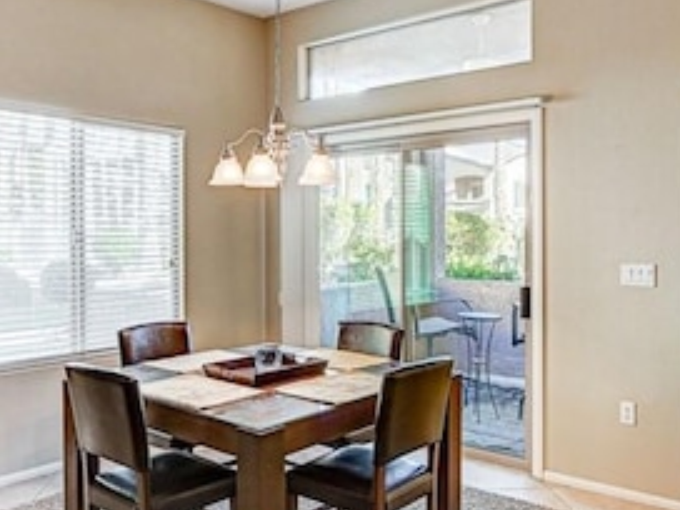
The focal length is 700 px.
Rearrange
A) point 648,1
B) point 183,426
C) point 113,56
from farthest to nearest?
1. point 113,56
2. point 648,1
3. point 183,426

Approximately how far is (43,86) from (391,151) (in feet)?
7.14

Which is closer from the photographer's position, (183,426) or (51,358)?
(183,426)

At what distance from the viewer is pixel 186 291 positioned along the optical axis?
476cm

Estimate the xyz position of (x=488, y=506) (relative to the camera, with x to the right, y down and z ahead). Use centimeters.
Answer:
(74, 125, 354)

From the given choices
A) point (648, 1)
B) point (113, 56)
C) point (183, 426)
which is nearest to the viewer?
point (183, 426)

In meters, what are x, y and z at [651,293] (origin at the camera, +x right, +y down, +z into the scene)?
(1.58, 0.19, 3.61)

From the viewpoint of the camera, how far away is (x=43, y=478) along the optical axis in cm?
393

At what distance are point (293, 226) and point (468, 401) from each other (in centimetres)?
175

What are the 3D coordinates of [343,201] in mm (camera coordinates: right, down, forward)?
(17, -385, 4906)

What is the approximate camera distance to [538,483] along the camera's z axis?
12.9ft

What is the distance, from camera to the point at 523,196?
407cm

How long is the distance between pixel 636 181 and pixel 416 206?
1.37m

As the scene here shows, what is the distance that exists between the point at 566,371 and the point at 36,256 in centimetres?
307

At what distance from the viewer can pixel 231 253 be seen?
16.6 feet

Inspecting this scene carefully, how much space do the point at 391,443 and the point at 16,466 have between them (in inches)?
98.6

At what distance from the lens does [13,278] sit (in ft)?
12.7

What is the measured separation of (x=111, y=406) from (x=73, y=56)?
99.6 inches

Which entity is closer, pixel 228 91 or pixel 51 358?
pixel 51 358

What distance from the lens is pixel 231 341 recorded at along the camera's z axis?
199 inches

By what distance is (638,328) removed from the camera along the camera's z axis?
3655mm

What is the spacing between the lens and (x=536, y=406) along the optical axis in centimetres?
401

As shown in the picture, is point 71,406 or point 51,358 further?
point 51,358
